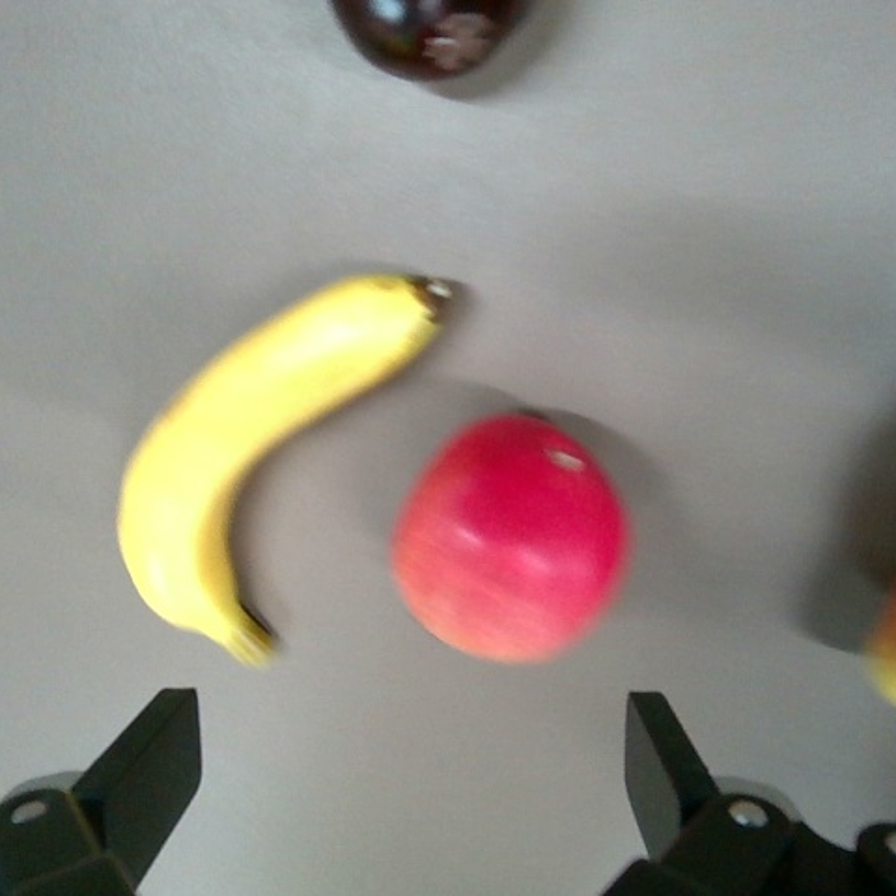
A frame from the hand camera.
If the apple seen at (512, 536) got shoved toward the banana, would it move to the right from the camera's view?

no

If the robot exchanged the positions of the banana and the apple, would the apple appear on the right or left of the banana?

left

